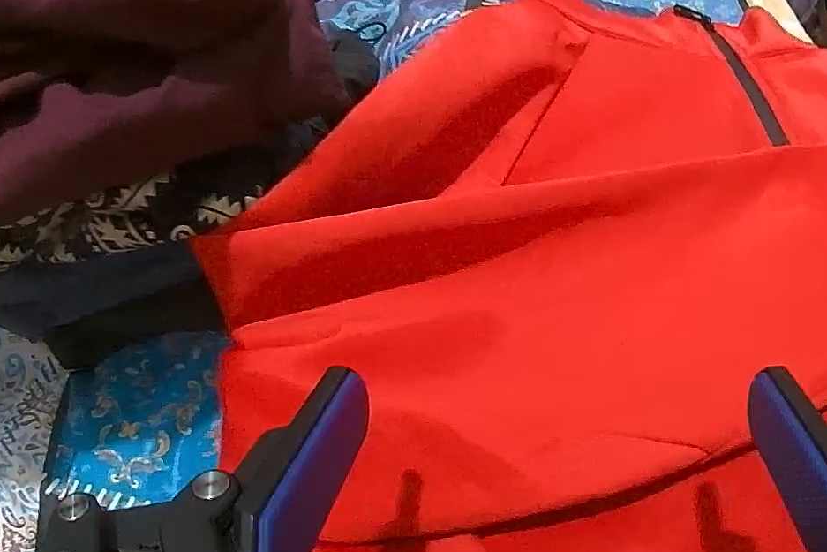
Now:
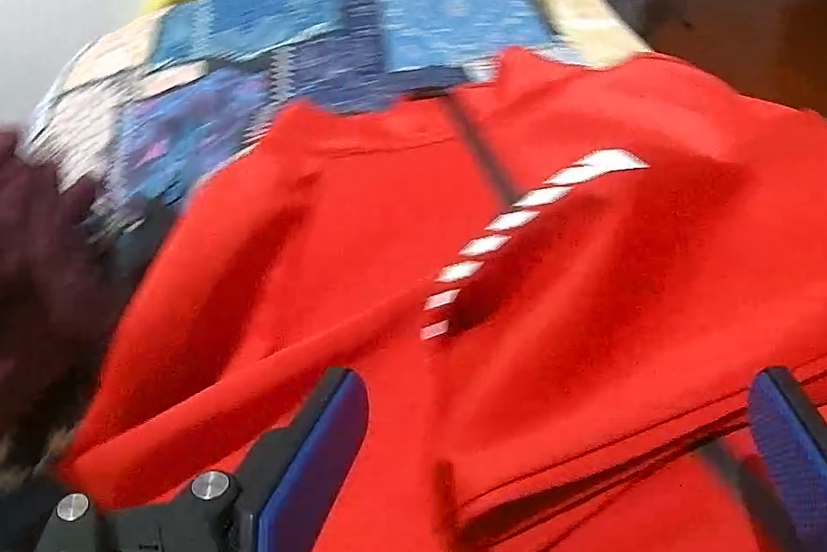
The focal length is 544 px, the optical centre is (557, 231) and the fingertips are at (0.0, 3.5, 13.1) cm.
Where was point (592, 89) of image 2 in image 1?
out of view
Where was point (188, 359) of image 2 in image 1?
[411, 169]
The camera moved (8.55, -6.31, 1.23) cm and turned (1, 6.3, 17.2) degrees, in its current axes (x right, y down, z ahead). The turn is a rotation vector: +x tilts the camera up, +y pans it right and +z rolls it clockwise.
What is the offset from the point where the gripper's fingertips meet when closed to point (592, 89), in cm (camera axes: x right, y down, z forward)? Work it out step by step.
Same point in image 1: out of view, so can't triangulate
Estimated depth ~ 30.5 cm
Right of the camera = (x - centre x) * depth / focal length = (592 - 557) * 30.5 / 544 = 2.0 cm
Down from the camera = (y - centre y) * depth / focal length = (89 - 231) * 30.5 / 544 = -8.0 cm
Offset = (right, down, depth) - fingertips = (2.0, -8.0, 30.5) - (0.0, 3.5, 13.1) = (2.0, -11.5, 17.4) cm
Between the fingers? no
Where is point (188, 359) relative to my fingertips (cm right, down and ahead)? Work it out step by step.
Same point in image 1: (411, 169)
Lens distortion: too large to triangulate
Estimated depth ~ 21.9 cm
Right of the camera ~ -18.4 cm
Down from the camera ~ 6.4 cm
Offset = (right, down, depth) - fingertips = (-18.4, 6.4, 21.9) - (0.0, 3.5, 13.1) = (-18.4, 2.9, 8.8) cm
Between the fingers? no
